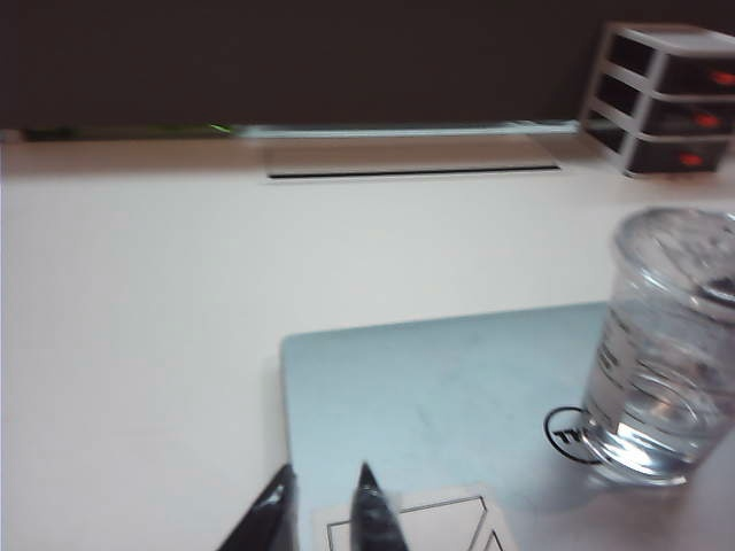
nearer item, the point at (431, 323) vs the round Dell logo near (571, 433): round Dell logo near (571, 433)
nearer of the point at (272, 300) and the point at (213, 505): point at (213, 505)
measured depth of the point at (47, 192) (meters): 0.541
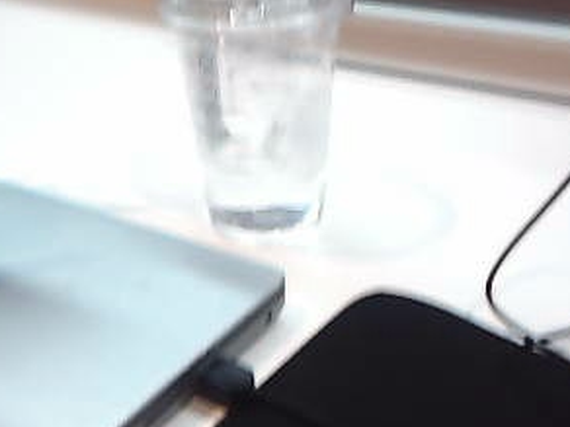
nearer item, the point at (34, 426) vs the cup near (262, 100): point at (34, 426)
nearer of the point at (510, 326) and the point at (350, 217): point at (510, 326)
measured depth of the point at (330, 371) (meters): 0.356
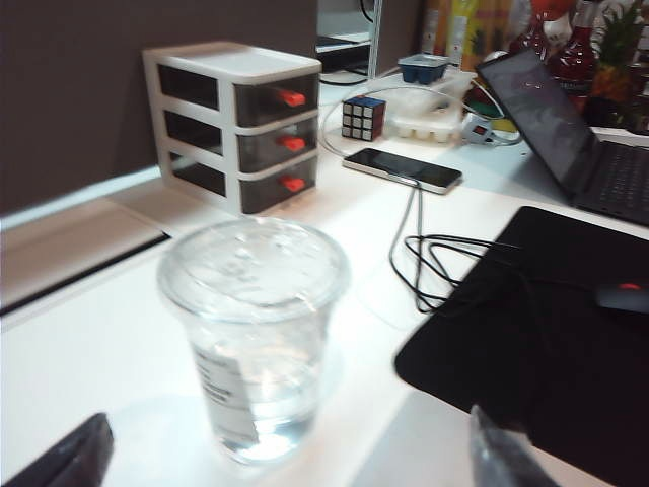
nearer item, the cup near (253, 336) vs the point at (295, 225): cup near (253, 336)
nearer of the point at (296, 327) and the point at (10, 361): point at (296, 327)
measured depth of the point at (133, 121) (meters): 0.532
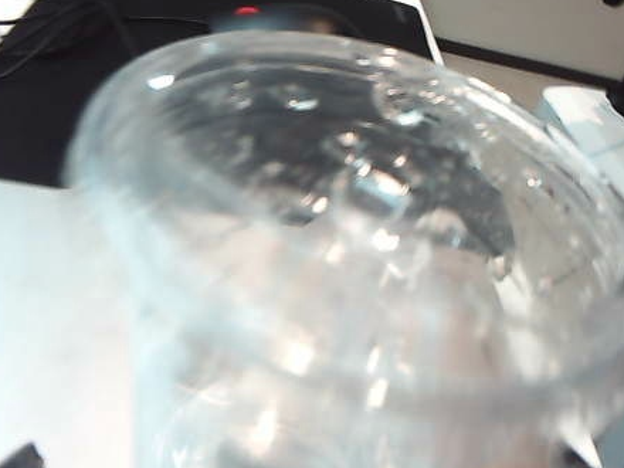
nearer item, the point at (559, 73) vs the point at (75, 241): point at (75, 241)
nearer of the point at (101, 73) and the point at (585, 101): point at (101, 73)
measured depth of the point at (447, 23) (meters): 2.300
